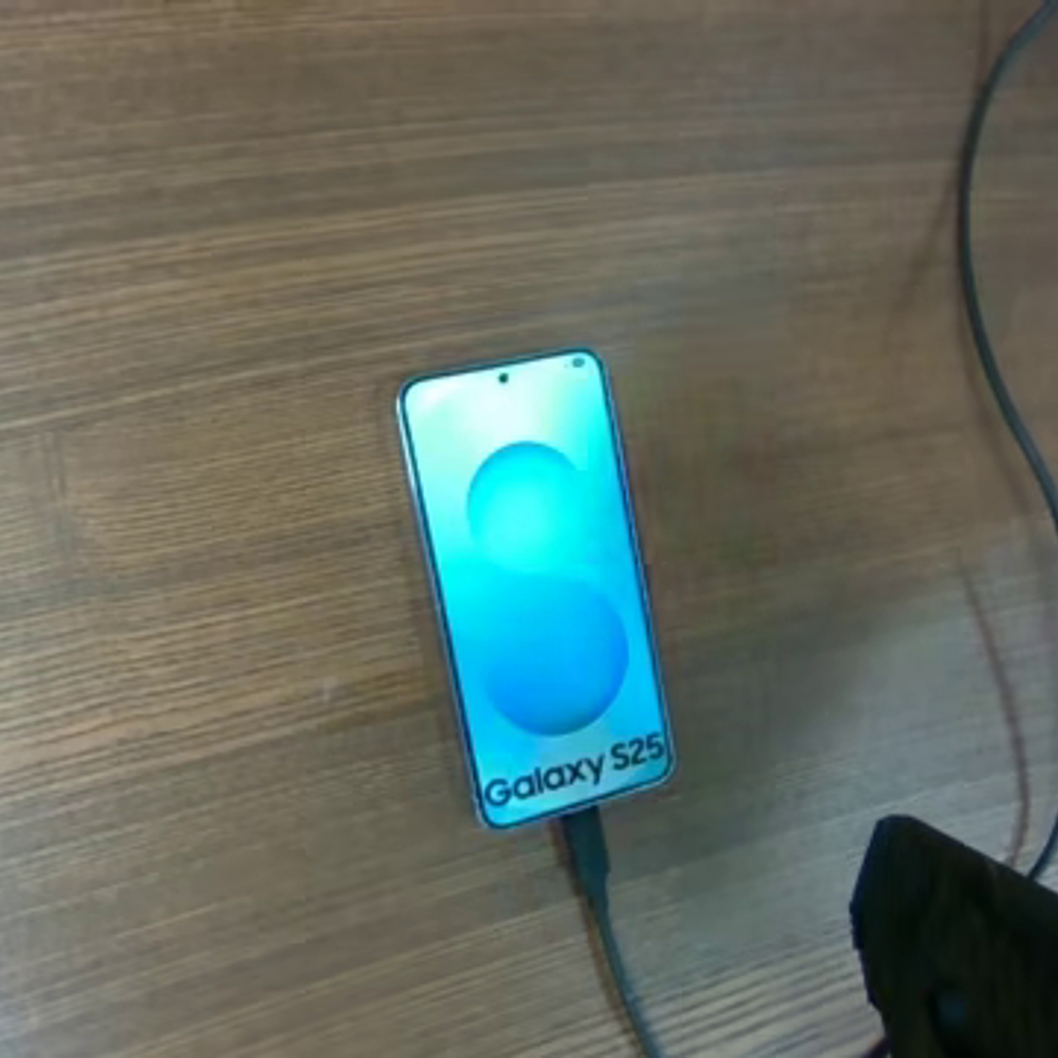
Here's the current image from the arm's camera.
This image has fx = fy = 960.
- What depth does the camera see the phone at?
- About 30.1 centimeters.
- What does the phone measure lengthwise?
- Around 14.6 centimeters, longest side.
